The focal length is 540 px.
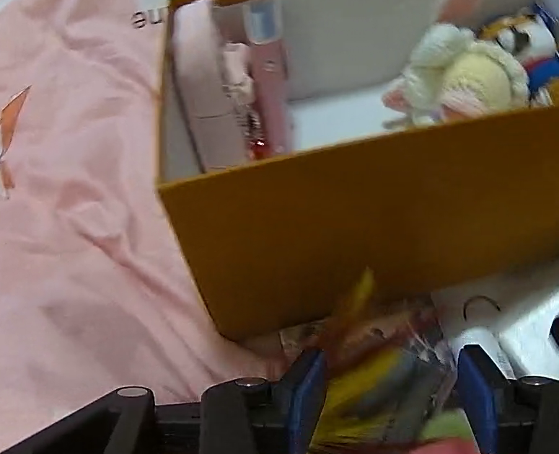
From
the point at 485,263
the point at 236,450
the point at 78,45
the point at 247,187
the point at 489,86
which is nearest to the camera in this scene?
the point at 236,450

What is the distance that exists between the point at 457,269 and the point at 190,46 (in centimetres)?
20.6

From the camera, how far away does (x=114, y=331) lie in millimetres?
258

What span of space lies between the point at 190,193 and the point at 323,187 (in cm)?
5.6

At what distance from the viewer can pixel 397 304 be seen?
29.5cm

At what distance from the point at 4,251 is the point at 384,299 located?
0.778 feet

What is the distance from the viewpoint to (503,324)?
0.30 metres

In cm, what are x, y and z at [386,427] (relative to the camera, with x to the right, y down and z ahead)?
(3.7, 7.4, 18.5)

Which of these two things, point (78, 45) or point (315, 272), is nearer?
point (315, 272)

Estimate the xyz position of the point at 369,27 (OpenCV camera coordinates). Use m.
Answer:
(0.065, -0.156, 0.396)

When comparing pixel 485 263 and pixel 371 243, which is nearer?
pixel 371 243

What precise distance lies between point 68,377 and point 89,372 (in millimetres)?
10

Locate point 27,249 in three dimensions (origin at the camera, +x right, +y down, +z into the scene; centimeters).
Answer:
(-16.5, 1.4, 32.3)

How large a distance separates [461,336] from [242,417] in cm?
21.5

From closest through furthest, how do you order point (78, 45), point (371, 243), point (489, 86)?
point (371, 243), point (489, 86), point (78, 45)

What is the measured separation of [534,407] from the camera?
0.300 ft

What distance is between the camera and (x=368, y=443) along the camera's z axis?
0.18m

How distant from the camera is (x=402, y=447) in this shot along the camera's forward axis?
180 millimetres

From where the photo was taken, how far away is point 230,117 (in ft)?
1.10

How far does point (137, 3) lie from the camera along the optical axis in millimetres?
493

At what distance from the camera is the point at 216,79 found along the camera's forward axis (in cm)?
31.8

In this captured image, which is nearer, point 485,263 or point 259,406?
point 259,406

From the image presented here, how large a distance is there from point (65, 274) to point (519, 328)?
0.27 meters
